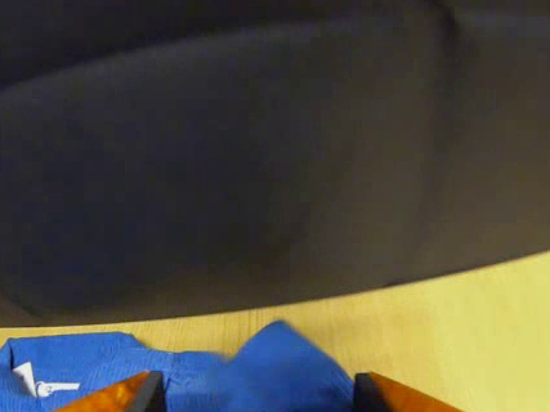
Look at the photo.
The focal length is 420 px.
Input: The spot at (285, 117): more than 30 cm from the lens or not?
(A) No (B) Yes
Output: (A) No
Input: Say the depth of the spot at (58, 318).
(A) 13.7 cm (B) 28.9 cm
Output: (B) 28.9 cm
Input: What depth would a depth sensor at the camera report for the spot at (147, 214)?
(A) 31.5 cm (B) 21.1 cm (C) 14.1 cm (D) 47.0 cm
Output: (B) 21.1 cm
